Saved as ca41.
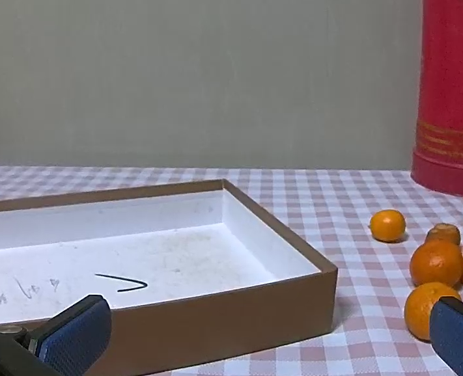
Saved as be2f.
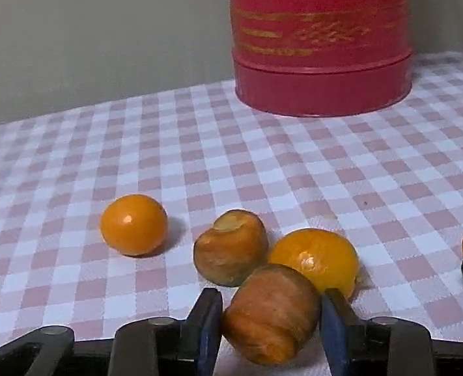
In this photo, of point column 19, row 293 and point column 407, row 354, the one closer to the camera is point column 407, row 354.
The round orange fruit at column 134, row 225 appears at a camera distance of 23.1 cm.
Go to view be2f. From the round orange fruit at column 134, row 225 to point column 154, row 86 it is 28.6 cm.
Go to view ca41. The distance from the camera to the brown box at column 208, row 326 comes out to 26.5 cm.
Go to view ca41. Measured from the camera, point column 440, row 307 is 13.0 cm away.
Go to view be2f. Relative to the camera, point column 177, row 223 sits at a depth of 26.4 cm.
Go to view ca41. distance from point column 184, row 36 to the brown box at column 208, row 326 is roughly 50.6 cm
